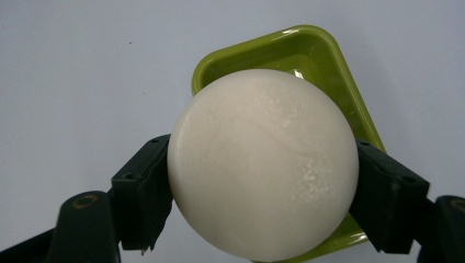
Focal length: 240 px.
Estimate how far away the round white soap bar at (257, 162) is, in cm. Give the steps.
Real size ≈ 6.1 cm
Endpoints: (172, 134), (353, 195)
Apparent size = √((353 - 172)² + (195 - 134)²) = 191 px
Distance = focal length × real size / apparent size = 240 × 6.1 / 191 = 7.7 cm
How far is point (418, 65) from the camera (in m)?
0.172
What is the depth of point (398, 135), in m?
0.163
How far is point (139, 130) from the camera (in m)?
0.178
